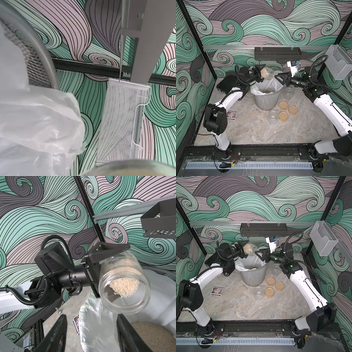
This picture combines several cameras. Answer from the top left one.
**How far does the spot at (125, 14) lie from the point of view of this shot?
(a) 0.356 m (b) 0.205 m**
b

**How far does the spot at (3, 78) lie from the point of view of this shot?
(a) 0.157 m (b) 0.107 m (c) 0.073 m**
a

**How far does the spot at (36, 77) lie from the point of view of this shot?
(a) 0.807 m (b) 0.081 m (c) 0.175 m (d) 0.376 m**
c

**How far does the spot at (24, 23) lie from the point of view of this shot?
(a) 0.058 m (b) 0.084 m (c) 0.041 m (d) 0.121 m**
d

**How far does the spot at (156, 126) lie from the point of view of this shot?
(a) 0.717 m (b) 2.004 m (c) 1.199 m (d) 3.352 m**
a

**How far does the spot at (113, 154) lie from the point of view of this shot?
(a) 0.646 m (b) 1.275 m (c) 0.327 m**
a

